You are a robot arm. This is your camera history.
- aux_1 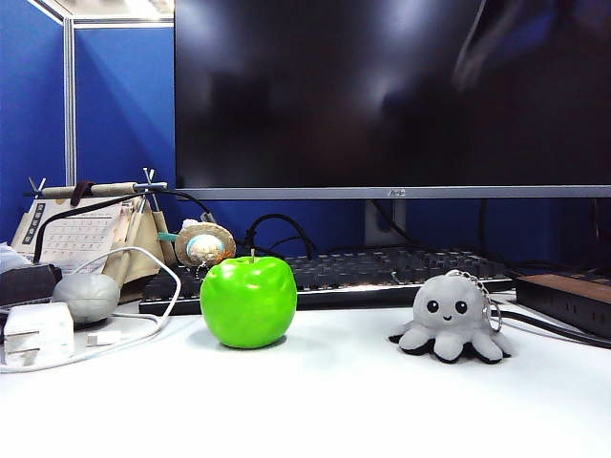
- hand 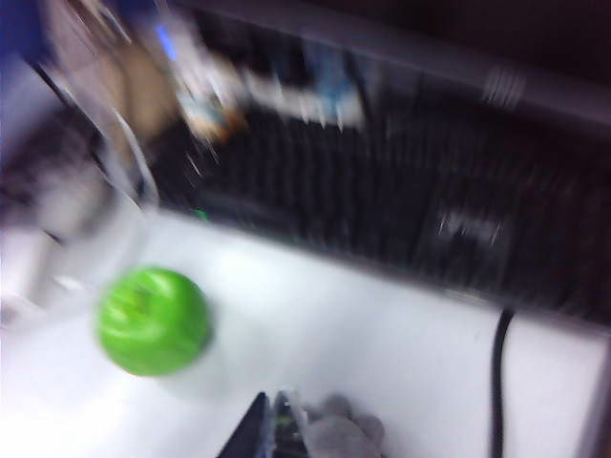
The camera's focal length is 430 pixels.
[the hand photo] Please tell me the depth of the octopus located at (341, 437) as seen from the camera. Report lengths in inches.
approx. 10.9 inches

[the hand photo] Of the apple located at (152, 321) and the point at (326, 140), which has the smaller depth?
the apple located at (152, 321)

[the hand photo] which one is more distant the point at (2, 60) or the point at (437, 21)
the point at (2, 60)

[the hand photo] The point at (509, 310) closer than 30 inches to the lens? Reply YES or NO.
YES

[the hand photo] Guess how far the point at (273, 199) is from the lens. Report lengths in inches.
approx. 15.6 inches

